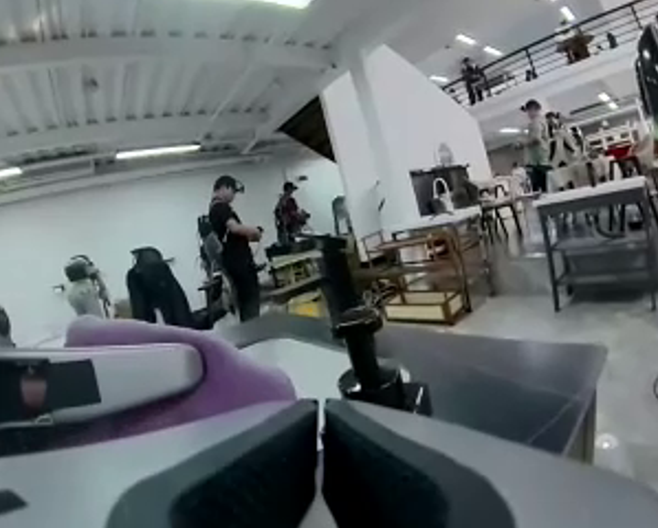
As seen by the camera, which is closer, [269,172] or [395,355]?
[395,355]

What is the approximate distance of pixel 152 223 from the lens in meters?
4.74

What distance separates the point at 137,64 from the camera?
262.3cm

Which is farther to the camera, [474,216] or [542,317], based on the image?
[474,216]

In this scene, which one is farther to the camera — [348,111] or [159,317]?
[348,111]

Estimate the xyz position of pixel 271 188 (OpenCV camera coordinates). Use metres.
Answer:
(-0.959, -1.270, 5.424)

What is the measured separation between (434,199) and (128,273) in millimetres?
2917

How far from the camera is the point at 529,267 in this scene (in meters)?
2.47

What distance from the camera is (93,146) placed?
4.02 meters

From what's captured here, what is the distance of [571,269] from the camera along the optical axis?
219.0cm

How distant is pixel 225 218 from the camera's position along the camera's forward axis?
3.15m

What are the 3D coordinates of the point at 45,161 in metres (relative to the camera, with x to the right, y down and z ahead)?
(-3.993, -1.381, 3.669)

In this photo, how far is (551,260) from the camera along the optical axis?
1988mm

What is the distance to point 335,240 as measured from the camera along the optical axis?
587mm

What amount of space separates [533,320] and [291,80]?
12.518 feet

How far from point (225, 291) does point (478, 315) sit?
2.38m

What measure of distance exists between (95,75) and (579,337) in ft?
14.52
